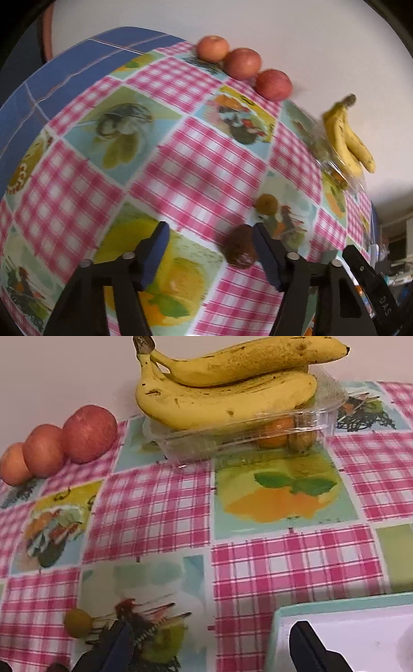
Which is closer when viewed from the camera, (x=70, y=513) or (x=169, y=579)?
(x=169, y=579)

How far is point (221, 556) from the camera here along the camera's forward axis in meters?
0.204

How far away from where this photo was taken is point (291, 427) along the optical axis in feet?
0.756

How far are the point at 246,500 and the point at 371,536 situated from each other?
0.105 m

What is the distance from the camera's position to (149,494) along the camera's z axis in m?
0.271

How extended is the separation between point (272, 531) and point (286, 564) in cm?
2.9

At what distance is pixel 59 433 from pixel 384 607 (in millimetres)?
420

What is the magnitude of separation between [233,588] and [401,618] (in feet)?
0.399

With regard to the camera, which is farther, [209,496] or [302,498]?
[209,496]

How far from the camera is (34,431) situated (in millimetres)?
341

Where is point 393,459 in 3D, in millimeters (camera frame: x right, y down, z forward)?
(180, -51, 226)

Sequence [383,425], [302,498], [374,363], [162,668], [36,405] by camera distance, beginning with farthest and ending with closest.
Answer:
[36,405]
[374,363]
[383,425]
[302,498]
[162,668]

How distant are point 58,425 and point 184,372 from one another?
0.279 m

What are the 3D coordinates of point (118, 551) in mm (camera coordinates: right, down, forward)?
(-78, 40, 234)

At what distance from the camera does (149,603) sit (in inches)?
7.79

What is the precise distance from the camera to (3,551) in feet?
0.954

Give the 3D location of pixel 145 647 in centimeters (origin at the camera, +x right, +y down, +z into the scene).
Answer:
(-4.5, 10.1, 17.7)

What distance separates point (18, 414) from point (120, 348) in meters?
0.222

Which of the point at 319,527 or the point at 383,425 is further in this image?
the point at 383,425

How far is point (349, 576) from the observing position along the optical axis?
16.8 centimetres

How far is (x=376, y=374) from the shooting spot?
32.5 centimetres

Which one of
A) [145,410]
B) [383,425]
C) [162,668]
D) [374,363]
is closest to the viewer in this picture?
[162,668]

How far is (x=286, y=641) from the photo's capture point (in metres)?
0.153
